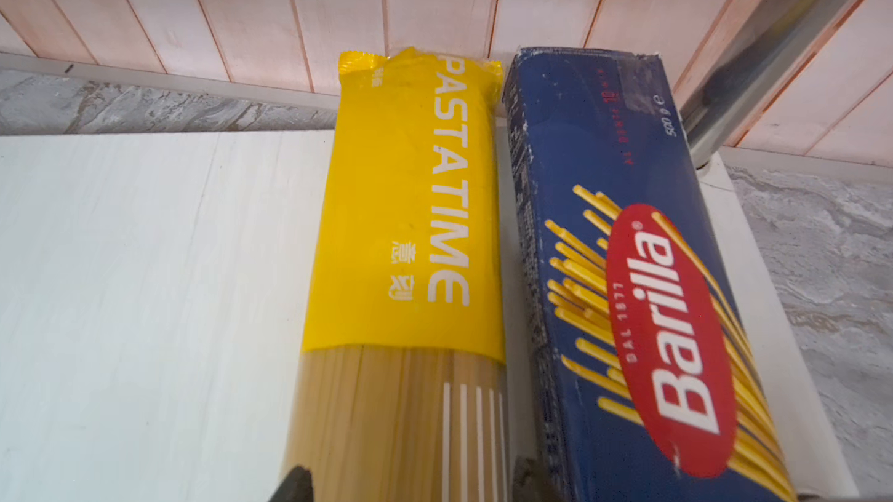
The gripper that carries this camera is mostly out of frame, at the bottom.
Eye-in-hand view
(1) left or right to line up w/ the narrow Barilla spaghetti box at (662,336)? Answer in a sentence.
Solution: Relative to the end effector, the narrow Barilla spaghetti box at (662,336) falls on the right.
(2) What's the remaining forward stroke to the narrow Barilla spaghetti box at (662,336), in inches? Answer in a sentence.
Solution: Ignoring sideways offset, the narrow Barilla spaghetti box at (662,336) is ahead of the fingertips along the tool axis by 1.7 in.
